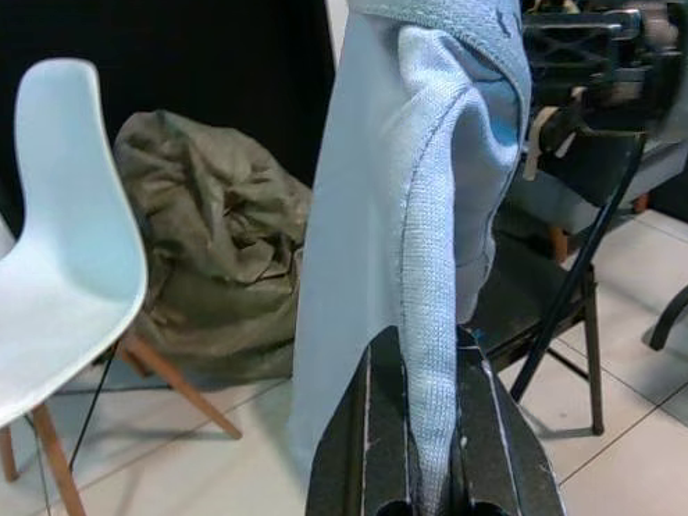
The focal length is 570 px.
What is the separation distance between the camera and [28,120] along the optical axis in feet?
3.082

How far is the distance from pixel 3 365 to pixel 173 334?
0.331m

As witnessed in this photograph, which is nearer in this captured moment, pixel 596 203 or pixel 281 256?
pixel 596 203

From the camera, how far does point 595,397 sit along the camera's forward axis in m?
1.015

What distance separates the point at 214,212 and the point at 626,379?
949 mm

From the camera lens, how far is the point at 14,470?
110.4 centimetres

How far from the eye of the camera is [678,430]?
1088mm

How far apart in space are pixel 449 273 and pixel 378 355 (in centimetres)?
1.6

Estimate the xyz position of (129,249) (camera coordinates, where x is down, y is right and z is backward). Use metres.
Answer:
(-0.012, -0.334, -0.896)

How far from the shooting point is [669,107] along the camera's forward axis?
228mm

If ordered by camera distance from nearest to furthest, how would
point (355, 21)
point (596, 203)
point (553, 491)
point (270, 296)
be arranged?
point (553, 491), point (355, 21), point (596, 203), point (270, 296)

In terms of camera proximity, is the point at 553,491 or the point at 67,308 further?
the point at 67,308

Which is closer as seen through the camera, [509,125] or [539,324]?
[509,125]

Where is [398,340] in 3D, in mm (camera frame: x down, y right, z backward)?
(12, 8, -82)

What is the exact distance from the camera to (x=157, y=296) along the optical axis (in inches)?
45.08

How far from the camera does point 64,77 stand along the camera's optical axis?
89.3 cm

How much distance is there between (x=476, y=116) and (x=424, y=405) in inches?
2.53

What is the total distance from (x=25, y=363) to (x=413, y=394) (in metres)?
0.947

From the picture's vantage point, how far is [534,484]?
0.065m

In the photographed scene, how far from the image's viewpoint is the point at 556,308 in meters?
0.833

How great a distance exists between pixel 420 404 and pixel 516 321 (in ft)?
2.762

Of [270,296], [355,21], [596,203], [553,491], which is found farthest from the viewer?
[270,296]

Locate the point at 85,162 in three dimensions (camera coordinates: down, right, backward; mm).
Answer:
(-148, -399, -889)
